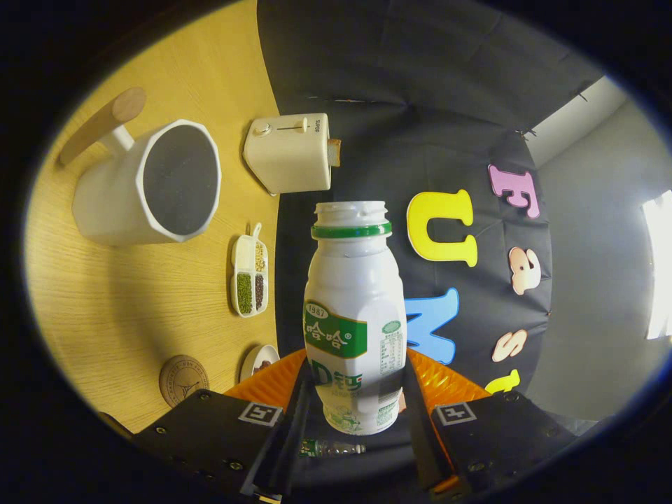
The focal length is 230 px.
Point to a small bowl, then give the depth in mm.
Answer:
(260,360), 459 mm

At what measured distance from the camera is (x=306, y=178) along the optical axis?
66.6 centimetres

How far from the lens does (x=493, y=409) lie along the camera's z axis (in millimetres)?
51

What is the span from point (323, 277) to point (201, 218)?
0.424 feet

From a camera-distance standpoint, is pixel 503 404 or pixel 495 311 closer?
pixel 503 404

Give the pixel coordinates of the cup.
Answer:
[149, 183]

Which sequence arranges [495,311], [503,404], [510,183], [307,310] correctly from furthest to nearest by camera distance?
[510,183], [495,311], [307,310], [503,404]

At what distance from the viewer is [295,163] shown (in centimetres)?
56.5

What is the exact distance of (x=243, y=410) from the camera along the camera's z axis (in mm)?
64

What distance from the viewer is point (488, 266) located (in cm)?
84.7

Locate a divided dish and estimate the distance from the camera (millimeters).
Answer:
(249, 273), 503 millimeters

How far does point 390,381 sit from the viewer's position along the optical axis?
0.110 meters

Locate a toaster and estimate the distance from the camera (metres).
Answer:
(289, 153), 0.525 metres

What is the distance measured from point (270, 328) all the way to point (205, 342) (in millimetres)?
363

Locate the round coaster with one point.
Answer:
(184, 379)

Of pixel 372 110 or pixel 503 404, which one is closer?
pixel 503 404

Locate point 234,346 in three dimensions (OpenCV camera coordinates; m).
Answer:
(-0.210, 0.214, 0.395)

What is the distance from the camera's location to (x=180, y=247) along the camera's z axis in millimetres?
278

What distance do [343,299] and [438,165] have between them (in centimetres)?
112.1

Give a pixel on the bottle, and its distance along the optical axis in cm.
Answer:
[355, 319], 9.8 cm

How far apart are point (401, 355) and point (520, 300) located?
1101mm

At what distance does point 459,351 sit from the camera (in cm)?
76.9

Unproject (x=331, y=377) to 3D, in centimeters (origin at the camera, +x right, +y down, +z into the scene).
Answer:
(-0.4, 7.8, 10.8)
